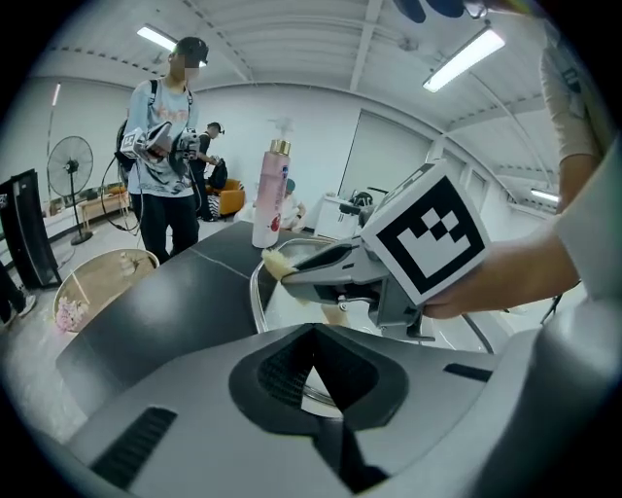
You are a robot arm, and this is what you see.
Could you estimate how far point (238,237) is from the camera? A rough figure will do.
Estimated at 0.3 m.

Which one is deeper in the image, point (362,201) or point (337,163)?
Point (337,163), I'd say.

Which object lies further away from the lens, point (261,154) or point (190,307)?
Farther: point (261,154)

